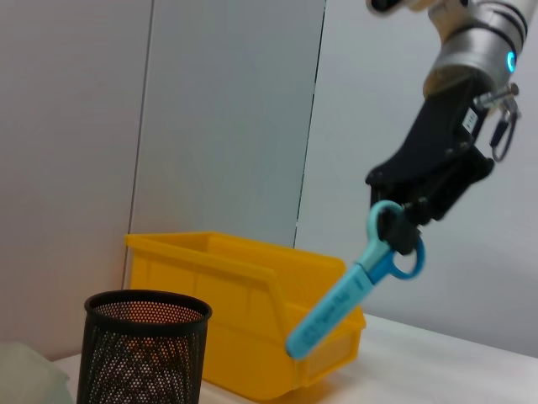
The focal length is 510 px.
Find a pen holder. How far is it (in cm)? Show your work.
Location: (145, 347)
Endpoints: (82, 344), (204, 355)
Size in pixels = sqrt((204 - 82)^2 + (355 - 344)^2) = 122 px
Actual size ≈ 7.7 cm
Depth = focal length * actual size / size in pixels = 510 * 7.7 / 122 = 32.2 cm
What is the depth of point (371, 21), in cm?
84.3
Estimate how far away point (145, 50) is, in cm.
54.8
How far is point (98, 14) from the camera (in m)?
0.492
